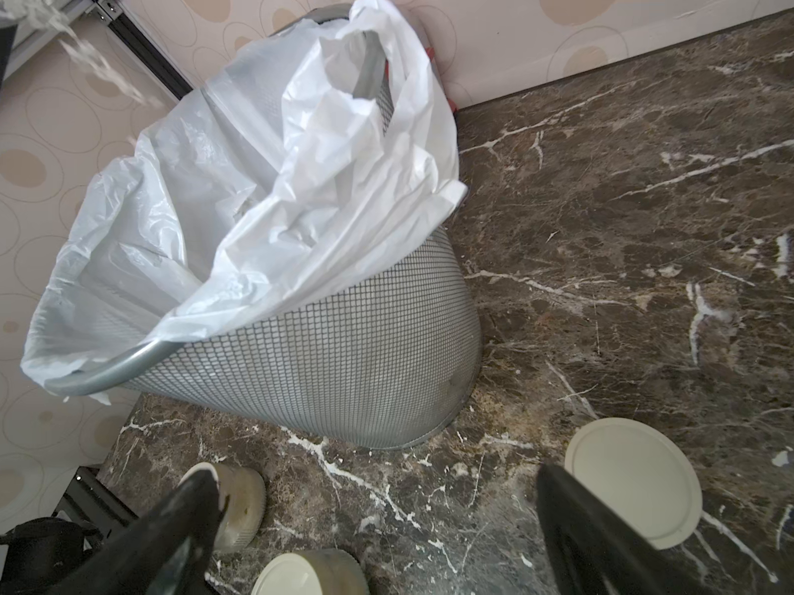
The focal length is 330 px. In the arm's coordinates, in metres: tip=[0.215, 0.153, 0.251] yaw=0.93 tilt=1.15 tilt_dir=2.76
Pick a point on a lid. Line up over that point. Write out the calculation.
Lid: pixel (625, 461)
Spot straight below the gripper: (528, 530)
Error right in the image ≈ 0.079 m
Error up in the image ≈ 0.038 m
Image right, in the arm's axes = (cos(yaw), sin(yaw)) = (cos(0.93), sin(0.93)) = (0.598, 0.802)
Image up, in the arm's axes = (-sin(yaw), cos(yaw)) = (-0.802, 0.598)
Move = error right × image right + error up × image up = 0.079 × (0.598, 0.802) + 0.038 × (-0.802, 0.598) = (0.017, 0.086) m
New position = tip + move = (0.215, 0.153) + (0.017, 0.086) = (0.232, 0.239) m
Length of the move = √(0.017² + 0.086²) = 0.088 m
Lined up before the move (within 0.02 m)? 0.088 ≥ 0.02, so no
